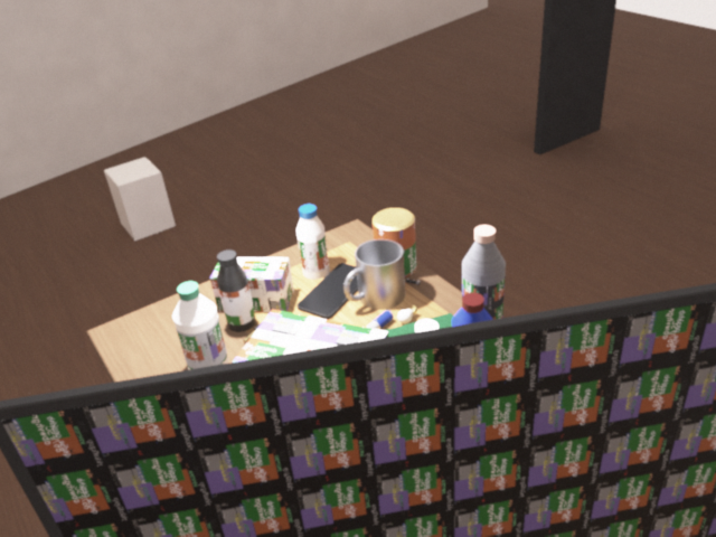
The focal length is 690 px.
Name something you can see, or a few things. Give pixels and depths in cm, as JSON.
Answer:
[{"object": "mug", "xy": [378, 280], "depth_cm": 113.3}, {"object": "bottle", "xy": [198, 329], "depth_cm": 101.0}, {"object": "phone", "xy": [329, 293], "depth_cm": 120.3}]

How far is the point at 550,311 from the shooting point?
1.416ft

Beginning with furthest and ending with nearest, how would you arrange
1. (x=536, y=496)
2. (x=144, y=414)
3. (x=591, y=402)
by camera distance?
(x=536, y=496) > (x=591, y=402) > (x=144, y=414)

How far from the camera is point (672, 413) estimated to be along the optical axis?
1.631ft

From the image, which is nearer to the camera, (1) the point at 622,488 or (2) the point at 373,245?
(1) the point at 622,488

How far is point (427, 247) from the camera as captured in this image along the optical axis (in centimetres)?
295.1

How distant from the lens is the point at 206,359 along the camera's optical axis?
3.424ft

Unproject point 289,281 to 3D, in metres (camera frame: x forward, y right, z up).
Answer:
(1.196, -0.119, -0.022)

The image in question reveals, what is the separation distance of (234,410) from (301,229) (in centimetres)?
79.4

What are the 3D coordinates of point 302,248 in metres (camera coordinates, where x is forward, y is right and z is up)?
(1.225, -0.098, 0.035)

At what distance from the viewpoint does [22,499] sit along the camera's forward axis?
6.656ft

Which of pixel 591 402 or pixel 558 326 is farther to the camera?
pixel 591 402

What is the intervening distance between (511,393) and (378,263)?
75.8cm

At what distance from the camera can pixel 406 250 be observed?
1201mm

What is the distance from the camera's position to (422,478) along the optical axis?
0.49m

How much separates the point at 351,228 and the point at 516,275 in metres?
1.49

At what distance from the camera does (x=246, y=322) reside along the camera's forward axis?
45.00 inches

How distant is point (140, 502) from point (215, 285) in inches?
28.47
